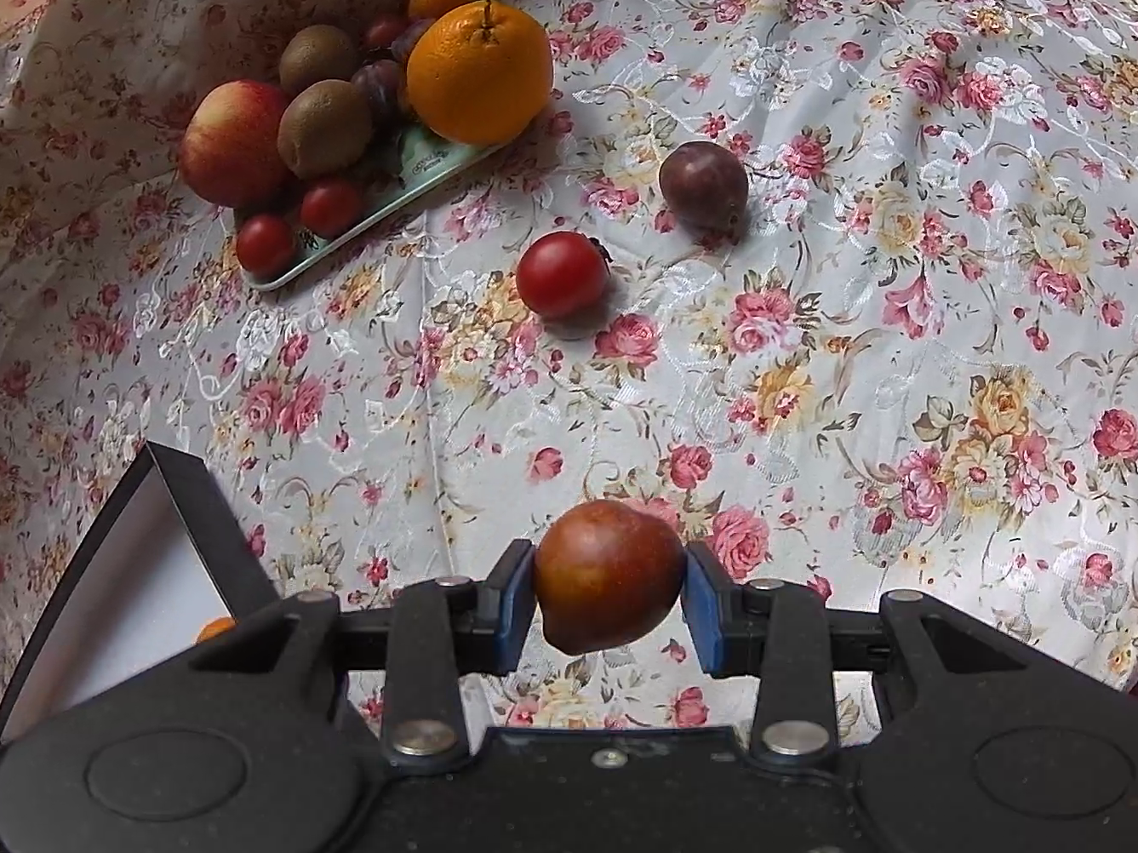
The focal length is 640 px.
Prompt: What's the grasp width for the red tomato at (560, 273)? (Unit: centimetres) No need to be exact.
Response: roughly 4 cm

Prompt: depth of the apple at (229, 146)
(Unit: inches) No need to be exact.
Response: roughly 10 in

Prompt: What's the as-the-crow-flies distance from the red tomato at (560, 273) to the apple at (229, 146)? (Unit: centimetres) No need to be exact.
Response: roughly 19 cm

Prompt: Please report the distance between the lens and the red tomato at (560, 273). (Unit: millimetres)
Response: roughly 237 mm

